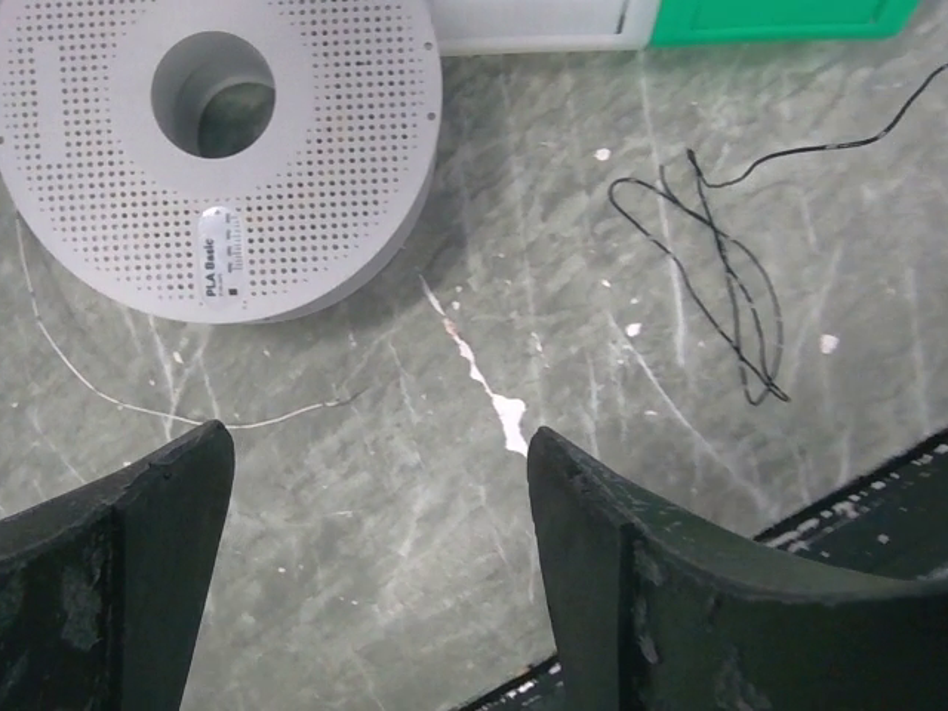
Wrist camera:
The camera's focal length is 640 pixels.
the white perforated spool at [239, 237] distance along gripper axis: 13.6 cm
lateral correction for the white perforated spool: left
